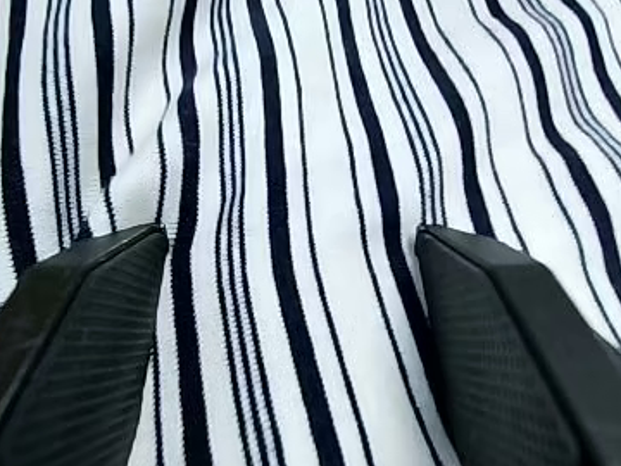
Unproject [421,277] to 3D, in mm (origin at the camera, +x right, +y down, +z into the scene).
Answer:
(20, 8, 94)

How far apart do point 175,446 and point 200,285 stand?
0.028 m

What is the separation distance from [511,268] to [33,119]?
0.099 metres

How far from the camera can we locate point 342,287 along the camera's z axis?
3.96 inches

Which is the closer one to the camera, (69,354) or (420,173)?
(69,354)

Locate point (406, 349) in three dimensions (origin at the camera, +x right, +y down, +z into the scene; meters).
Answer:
(0.017, 0.021, 0.096)

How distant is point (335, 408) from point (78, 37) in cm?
9.7

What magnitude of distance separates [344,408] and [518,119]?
7.7cm

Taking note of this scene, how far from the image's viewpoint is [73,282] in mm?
68

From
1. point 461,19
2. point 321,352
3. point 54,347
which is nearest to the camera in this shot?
point 54,347

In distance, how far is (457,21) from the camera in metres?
0.132

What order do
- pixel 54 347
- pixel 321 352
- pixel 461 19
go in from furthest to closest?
pixel 461 19
pixel 321 352
pixel 54 347

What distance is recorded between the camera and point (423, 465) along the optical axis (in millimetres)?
88

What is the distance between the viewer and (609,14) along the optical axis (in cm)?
13.8

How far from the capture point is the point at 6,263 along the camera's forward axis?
0.333ft

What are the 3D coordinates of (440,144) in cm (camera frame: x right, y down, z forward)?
(2.9, -2.0, 11.7)

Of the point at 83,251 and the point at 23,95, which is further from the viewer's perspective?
the point at 23,95

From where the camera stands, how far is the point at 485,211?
11.1 cm

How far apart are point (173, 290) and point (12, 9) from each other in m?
0.082

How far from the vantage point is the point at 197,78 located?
0.116 m

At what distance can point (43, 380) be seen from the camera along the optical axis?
5.9cm

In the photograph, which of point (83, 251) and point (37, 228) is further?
point (37, 228)
